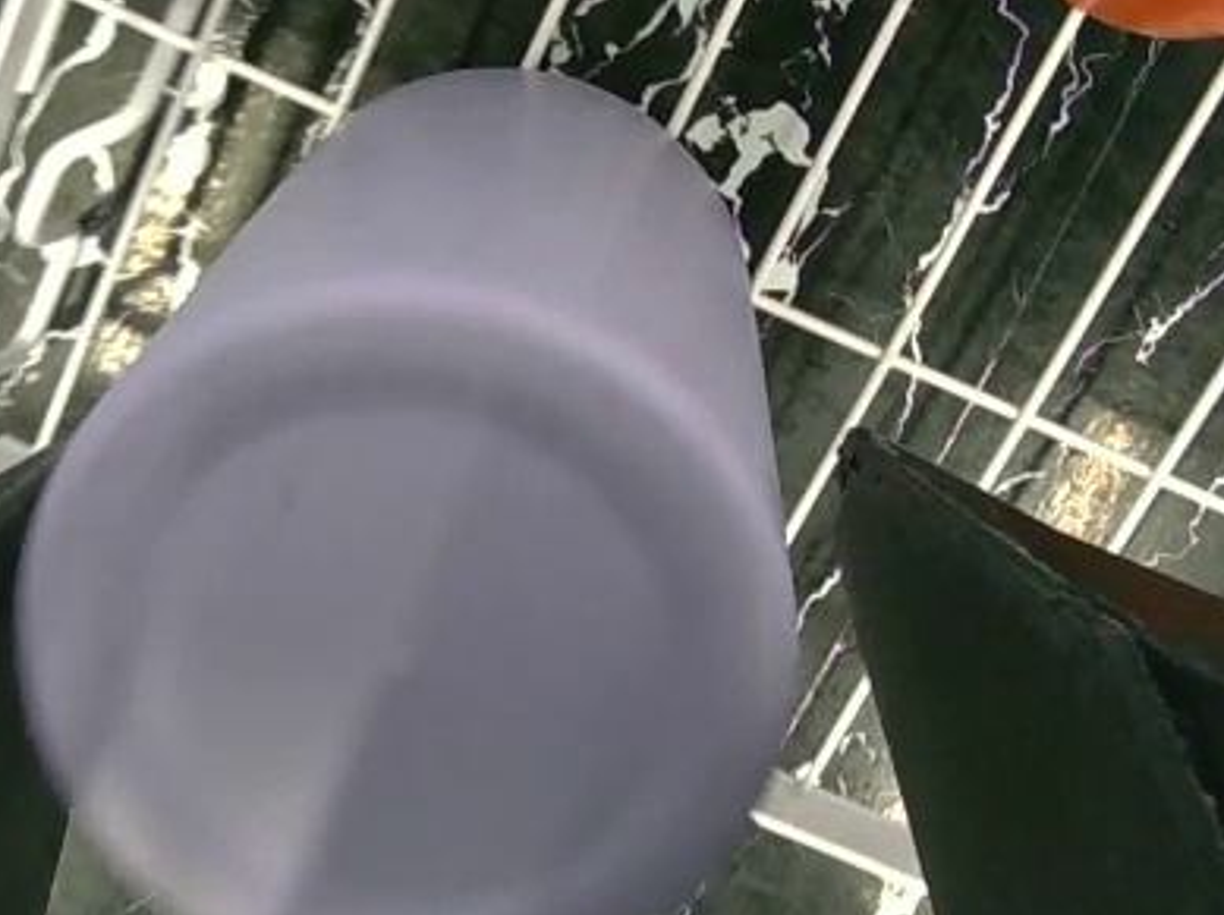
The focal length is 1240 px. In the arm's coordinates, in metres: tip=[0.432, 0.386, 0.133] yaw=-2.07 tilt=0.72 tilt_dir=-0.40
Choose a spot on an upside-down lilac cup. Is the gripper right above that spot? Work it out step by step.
Upside-down lilac cup: at (416, 608)
Spot straight below the gripper: (476, 466)
Offset right in the picture ≈ 0.002 m
Offset up in the picture ≈ 0.007 m (measured parallel to the ground, though from here the point appears below the landing spot)
Picture right, in the arm's axes = (cos(yaw), sin(yaw)) = (cos(-2.07), sin(-2.07)) = (-0.479, -0.878)
Picture up, in the arm's axes = (-sin(yaw), cos(yaw)) = (0.878, -0.479)
Move = offset right * picture right + offset up * picture up = 0.002 * (-0.479, -0.878) + 0.007 * (0.878, -0.479) = (0.005, -0.005) m
New position = tip + move = (0.432, 0.386) + (0.005, -0.005) = (0.437, 0.381) m
Length of the move = sqrt(0.005^2 + (-0.005)^2) = 0.007 m
Lined up (within 0.02 m)? 0.007 < 0.02, so yes
